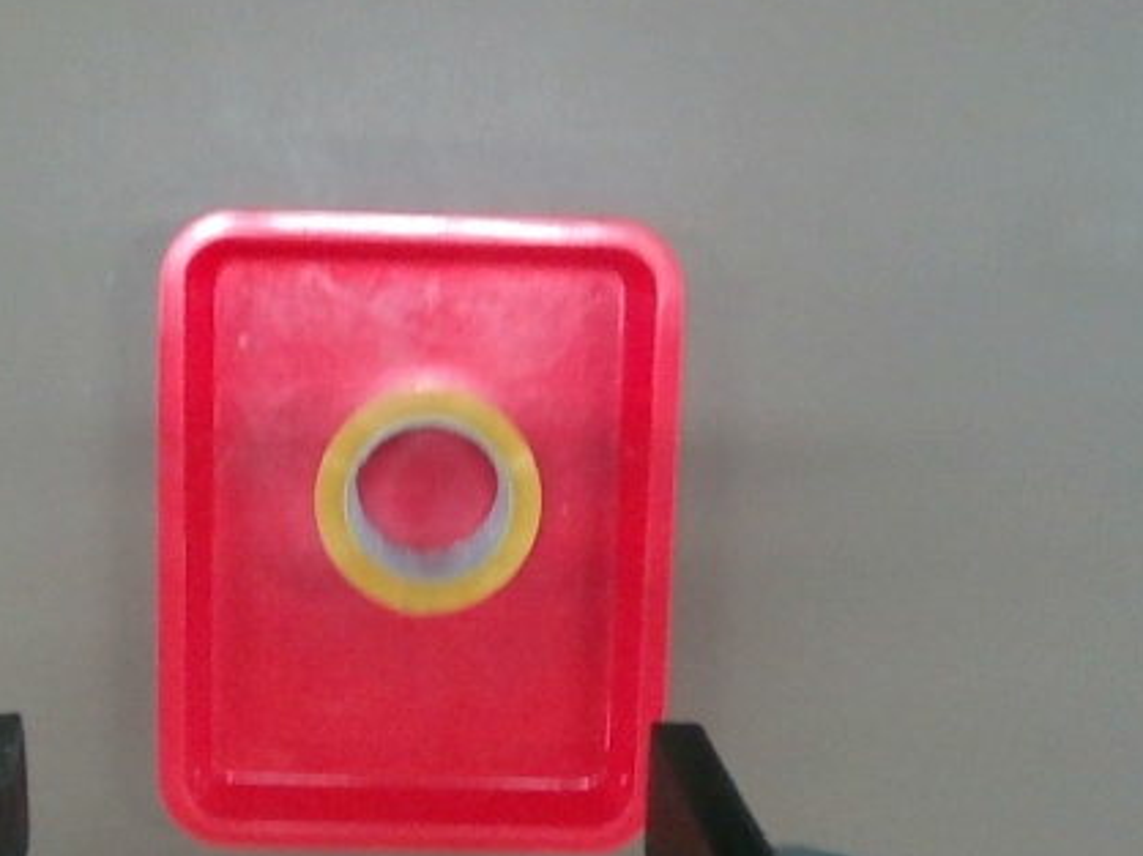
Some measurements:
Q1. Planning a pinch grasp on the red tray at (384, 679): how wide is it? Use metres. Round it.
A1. Probably around 0.26 m.

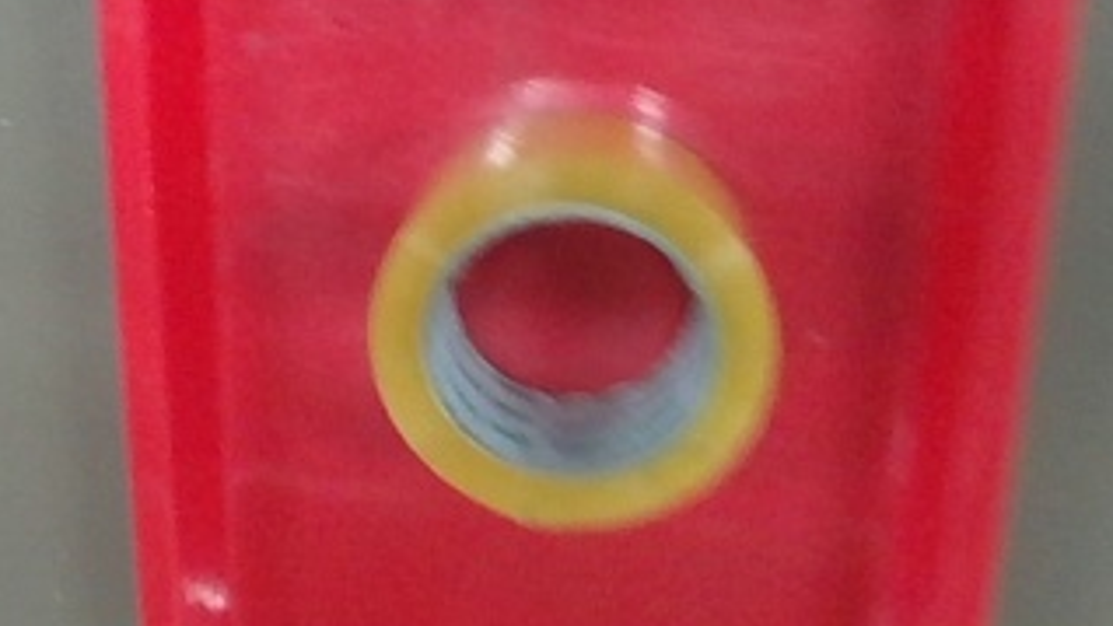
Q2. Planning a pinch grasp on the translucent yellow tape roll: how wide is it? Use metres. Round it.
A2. Probably around 0.11 m.

